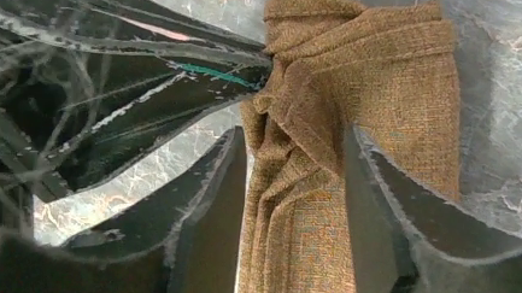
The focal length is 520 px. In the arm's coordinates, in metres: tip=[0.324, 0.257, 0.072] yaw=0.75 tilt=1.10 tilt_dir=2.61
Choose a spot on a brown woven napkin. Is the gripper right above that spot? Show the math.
Brown woven napkin: pixel (364, 60)
Spot straight below the gripper: (375, 141)
Error right in the picture ≈ 0.008 m, ignoring height (the point only appears left of the landing spot because of the viewpoint)
Error up in the picture ≈ 0.027 m
Picture right, in the arm's axes = (cos(yaw), sin(yaw)) = (cos(0.75), sin(0.75)) = (0.732, 0.682)
Picture up, in the arm's axes = (-sin(yaw), cos(yaw)) = (-0.682, 0.732)
Move = error right * picture right + error up * picture up = 0.008 * (0.732, 0.682) + 0.027 * (-0.682, 0.732) = (-0.013, 0.025) m
New position = tip + move = (0.324, 0.257) + (-0.013, 0.025) = (0.311, 0.282) m
Distance to move = sqrt((-0.013)^2 + 0.025^2) = 0.028 m
Lined up (within 0.02 m)? 0.028 >= 0.02, so no
